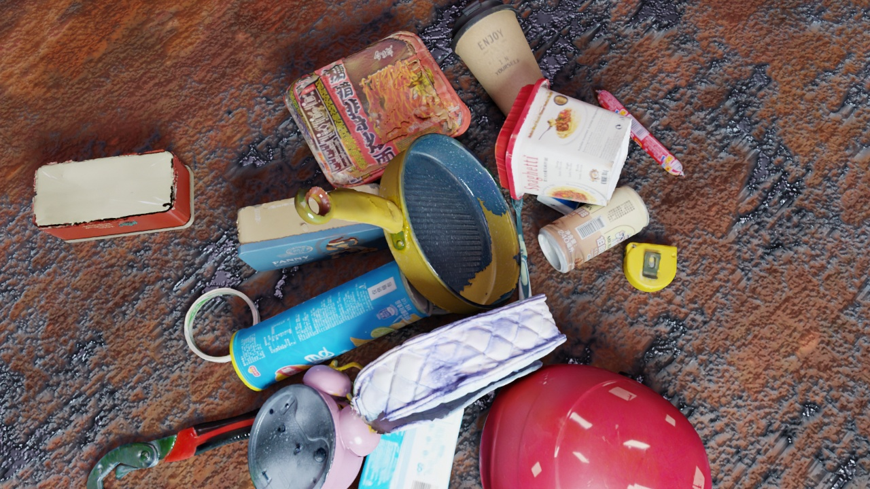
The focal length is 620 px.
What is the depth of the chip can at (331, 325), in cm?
66.4
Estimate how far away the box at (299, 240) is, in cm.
71.7
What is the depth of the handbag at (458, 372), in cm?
59.8
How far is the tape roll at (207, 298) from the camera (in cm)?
72.5
